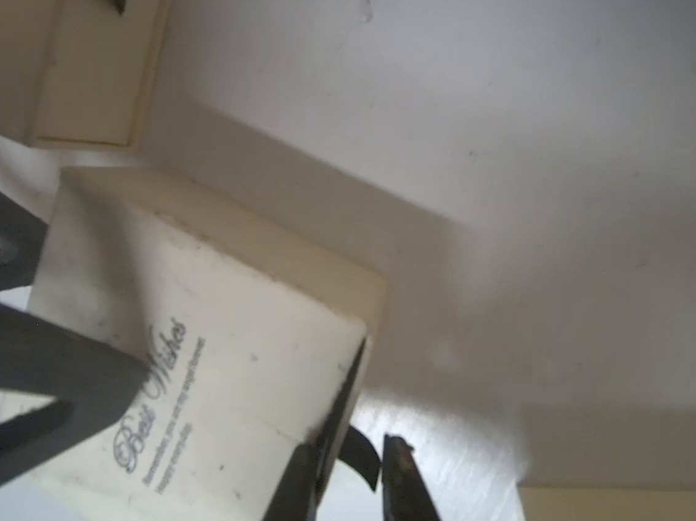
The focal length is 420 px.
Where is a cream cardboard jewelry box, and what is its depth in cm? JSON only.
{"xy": [172, 276], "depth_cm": 9.1}
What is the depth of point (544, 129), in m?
0.104
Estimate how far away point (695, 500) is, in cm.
10.9
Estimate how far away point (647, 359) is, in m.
0.108
